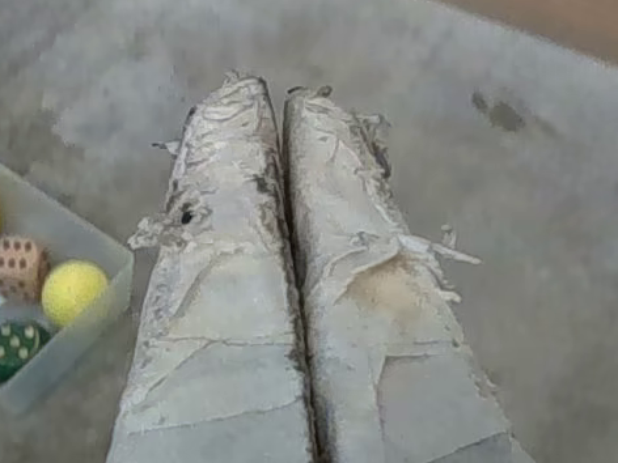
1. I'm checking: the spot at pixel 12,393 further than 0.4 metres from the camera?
yes
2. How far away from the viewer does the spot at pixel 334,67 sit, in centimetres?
Estimated at 107 centimetres.
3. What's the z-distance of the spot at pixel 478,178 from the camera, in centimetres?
97 centimetres.
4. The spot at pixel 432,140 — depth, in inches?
Roughly 40 inches.
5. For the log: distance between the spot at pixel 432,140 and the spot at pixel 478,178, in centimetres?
approx 7 centimetres
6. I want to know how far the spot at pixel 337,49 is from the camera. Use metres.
It's 1.10 metres away.
